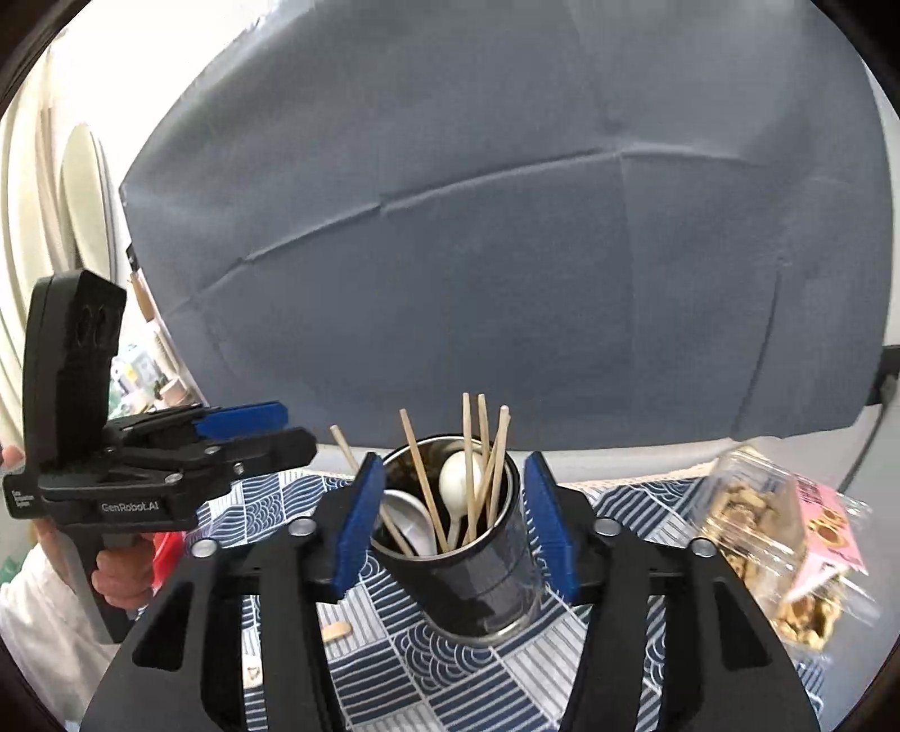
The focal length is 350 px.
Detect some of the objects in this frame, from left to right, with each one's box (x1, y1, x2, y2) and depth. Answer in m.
black cylindrical container: [372, 436, 543, 646], 0.185 m
white spoon: [382, 489, 438, 557], 0.224 m
white spoon: [439, 450, 482, 550], 0.237 m
wooden chopstick: [488, 405, 511, 530], 0.204 m

